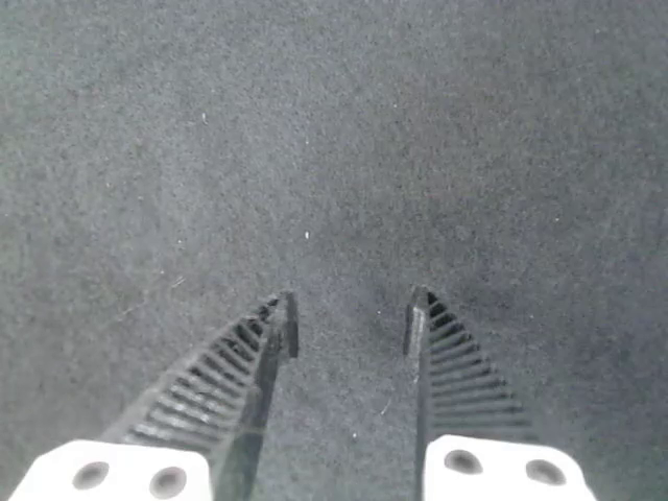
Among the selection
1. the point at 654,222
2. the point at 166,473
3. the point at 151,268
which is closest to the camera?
the point at 166,473

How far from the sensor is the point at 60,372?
0.159 metres

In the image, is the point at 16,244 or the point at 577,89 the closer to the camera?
the point at 577,89

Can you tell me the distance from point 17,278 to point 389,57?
0.140 meters

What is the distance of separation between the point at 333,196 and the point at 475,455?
0.278ft

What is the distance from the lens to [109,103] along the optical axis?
15.1cm

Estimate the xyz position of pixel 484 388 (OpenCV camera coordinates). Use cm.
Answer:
(3.0, 2.8, 9.0)

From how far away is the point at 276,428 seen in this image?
148mm

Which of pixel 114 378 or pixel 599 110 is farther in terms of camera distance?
pixel 114 378

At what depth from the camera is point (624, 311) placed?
0.131m

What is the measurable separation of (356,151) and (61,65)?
99 millimetres

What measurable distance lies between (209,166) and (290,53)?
0.137 feet

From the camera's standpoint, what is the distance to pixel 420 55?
5.33 inches

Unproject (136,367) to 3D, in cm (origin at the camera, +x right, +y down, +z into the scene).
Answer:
(-6.2, 4.0, 15.5)

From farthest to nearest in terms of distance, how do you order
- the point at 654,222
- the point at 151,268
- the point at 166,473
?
the point at 151,268 → the point at 654,222 → the point at 166,473

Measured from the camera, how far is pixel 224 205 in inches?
5.76

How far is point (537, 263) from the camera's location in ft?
0.441

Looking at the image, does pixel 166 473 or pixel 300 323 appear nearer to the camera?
pixel 166 473

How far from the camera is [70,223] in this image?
15.5 cm

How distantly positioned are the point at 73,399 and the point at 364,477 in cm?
9.9

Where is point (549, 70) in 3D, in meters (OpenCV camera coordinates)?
(0.061, -0.047, 0.131)

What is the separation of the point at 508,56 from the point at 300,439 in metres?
0.128

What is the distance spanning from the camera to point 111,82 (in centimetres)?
15.0
